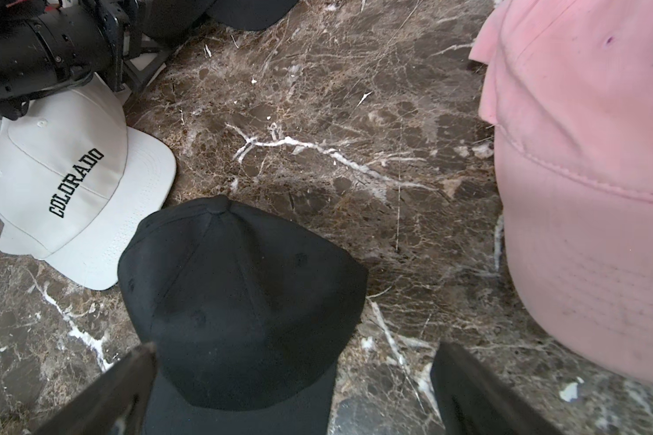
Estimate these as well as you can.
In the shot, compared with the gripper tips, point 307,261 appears higher.
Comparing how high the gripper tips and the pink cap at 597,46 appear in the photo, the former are lower.
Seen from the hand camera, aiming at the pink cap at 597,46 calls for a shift up.
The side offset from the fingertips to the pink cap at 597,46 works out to 0.159 metres right.
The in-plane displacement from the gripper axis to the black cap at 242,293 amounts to 0.032 metres left and 0.038 metres down.
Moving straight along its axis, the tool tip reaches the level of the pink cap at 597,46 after 0.111 metres.
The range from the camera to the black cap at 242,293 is 0.171 metres.
